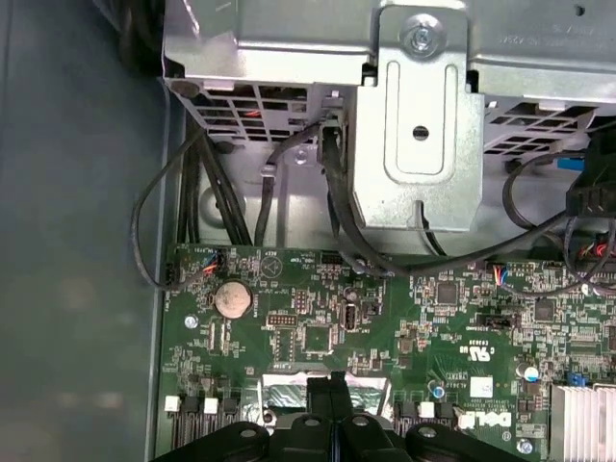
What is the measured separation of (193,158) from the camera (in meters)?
0.233

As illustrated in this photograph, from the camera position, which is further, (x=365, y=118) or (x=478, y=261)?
(x=478, y=261)

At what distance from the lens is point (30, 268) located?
0.364ft

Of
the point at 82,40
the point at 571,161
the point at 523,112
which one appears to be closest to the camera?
the point at 82,40

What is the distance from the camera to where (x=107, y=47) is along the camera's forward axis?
148 mm

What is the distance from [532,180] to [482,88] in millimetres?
124

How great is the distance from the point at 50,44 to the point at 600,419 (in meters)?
0.308

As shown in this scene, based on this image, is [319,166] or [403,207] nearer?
[403,207]

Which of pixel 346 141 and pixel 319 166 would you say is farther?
pixel 319 166

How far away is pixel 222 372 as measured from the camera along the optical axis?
0.216m

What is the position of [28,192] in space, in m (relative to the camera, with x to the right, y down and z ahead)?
(-0.080, -0.012, 0.109)

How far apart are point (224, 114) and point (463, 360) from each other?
0.616ft

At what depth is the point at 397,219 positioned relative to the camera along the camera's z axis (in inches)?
5.49

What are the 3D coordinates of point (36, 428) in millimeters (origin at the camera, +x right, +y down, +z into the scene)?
(-84, 60, 117)

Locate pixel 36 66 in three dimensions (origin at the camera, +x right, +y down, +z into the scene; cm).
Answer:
(-8.0, -5.0, 11.1)

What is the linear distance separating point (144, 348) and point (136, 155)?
0.329 ft

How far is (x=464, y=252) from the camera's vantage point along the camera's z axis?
0.234m

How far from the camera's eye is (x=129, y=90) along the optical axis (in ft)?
0.555

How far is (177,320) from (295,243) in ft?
0.267

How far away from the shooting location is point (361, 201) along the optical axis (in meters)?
0.139

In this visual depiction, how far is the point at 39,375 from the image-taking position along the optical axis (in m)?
0.117

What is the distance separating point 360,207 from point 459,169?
0.039 metres

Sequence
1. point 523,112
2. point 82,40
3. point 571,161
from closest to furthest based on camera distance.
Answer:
point 82,40, point 523,112, point 571,161
